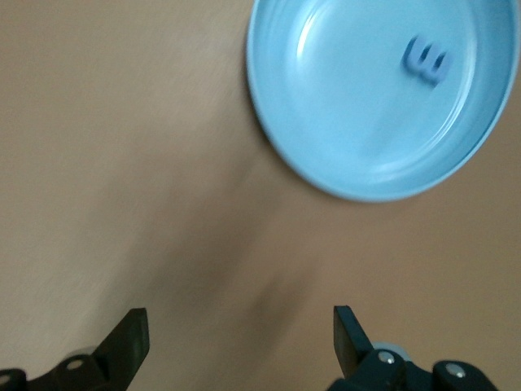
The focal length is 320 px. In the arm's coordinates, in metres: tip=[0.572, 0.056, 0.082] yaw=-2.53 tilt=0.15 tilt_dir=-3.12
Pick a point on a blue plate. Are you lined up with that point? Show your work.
Blue plate: pixel (378, 94)
Going straight down, the gripper lands at: (233, 250)
Gap right in the picture: about 0.113 m
Gap up in the picture: about 0.118 m
Picture right, in the arm's axes = (cos(yaw), sin(yaw)) = (cos(-2.53), sin(-2.53)) = (-0.819, -0.574)
Picture up, in the arm's axes = (-sin(yaw), cos(yaw)) = (0.574, -0.819)
Move = gap right * picture right + gap up * picture up = 0.113 * (-0.819, -0.574) + 0.118 * (0.574, -0.819) = (-0.025, -0.162) m
Goal = tip + move = (0.572, 0.056) + (-0.025, -0.162) = (0.547, -0.106) m
Distance to move = sqrt((-0.025)^2 + (-0.162)^2) = 0.164 m
Lined up (within 0.02 m)? 0.164 >= 0.02, so no
